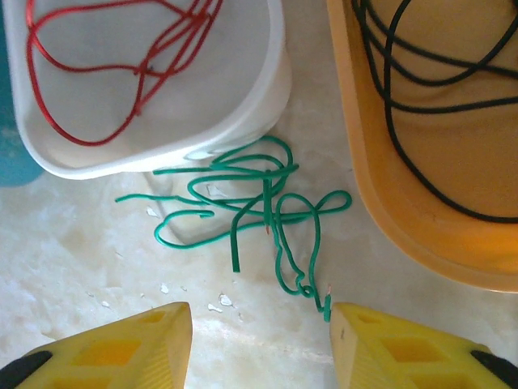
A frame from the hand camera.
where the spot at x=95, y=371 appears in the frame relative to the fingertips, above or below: below
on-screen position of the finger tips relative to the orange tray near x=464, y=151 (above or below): below
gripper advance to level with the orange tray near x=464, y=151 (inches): 3
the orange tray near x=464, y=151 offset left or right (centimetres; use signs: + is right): 11
